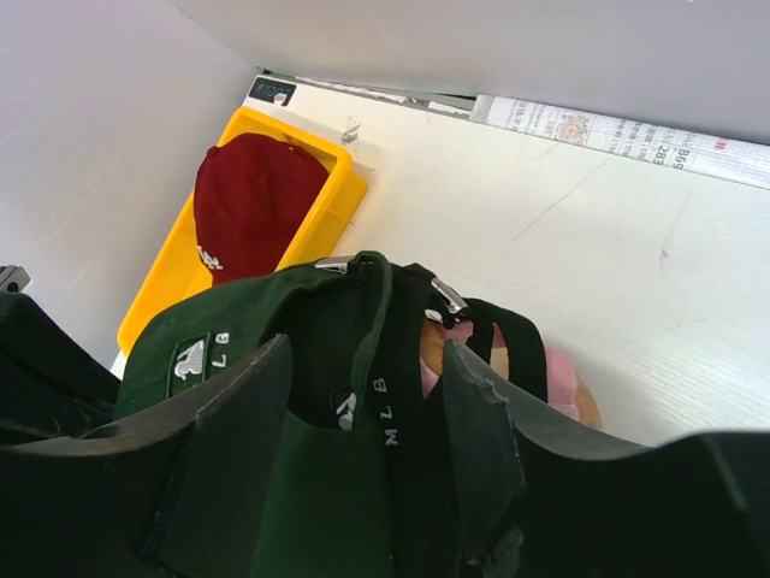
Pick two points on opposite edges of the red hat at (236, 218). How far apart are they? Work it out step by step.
Physical span ≈ 17.0 cm
Edge pixels: (208, 268), (280, 142)
Apparent span = √((280 − 208)² + (268 − 142)²) = 145 px
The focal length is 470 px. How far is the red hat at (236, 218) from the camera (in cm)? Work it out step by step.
Depth = focal length × physical span ÷ apparent span = 470 × 17.0 ÷ 145 = 55.1 cm
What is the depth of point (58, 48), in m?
0.595
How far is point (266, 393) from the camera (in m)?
0.119
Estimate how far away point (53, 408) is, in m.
0.198
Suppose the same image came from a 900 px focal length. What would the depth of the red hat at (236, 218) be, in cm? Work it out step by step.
Depth = focal length × physical span ÷ apparent span = 900 × 17.0 ÷ 145 = 105.5 cm
